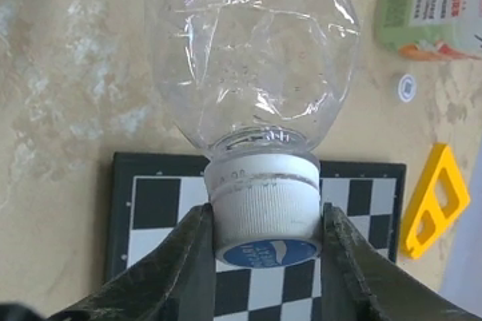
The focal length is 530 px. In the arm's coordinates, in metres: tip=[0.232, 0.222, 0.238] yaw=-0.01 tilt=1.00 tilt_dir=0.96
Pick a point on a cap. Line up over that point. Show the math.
Cap: pixel (262, 194)
Spot straight below the gripper: (25, 154)
Offset right in the picture ≈ -0.012 m (measured parallel to the ground, though from here the point appears right of the landing spot)
Offset up in the picture ≈ 0.011 m (measured parallel to the ground, though from here the point appears below the landing spot)
Picture right, in the arm's axes = (cos(yaw), sin(yaw)) = (cos(-0.01), sin(-0.01)) = (1.000, -0.010)
Picture up, in the arm's axes = (-sin(yaw), cos(yaw)) = (0.010, 1.000)
Move = offset right * picture right + offset up * picture up = -0.012 * (1.000, -0.010) + 0.011 * (0.010, 1.000) = (-0.012, 0.011) m
New position = tip + move = (0.232, 0.222) + (-0.012, 0.011) = (0.220, 0.233) m
Length of the move = sqrt((-0.012)^2 + 0.011^2) = 0.016 m
Lined up before moving (within 0.02 m)? 0.016 < 0.02, so yes
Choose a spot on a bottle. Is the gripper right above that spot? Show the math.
Bottle: pixel (254, 27)
Spot straight below the gripper: (25, 154)
Offset right in the picture ≈ -0.002 m
Offset up in the picture ≈ 0.054 m
Picture right, in the arm's axes = (cos(yaw), sin(yaw)) = (cos(-0.01), sin(-0.01)) = (1.000, -0.010)
Picture up, in the arm's axes = (-sin(yaw), cos(yaw)) = (0.010, 1.000)
Move = offset right * picture right + offset up * picture up = -0.002 * (1.000, -0.010) + 0.054 * (0.010, 1.000) = (-0.001, 0.054) m
New position = tip + move = (0.232, 0.222) + (-0.001, 0.054) = (0.231, 0.276) m
Length of the move = sqrt((-0.001)^2 + 0.054^2) = 0.054 m
Lined up (within 0.02 m)? 0.054 >= 0.02, so no
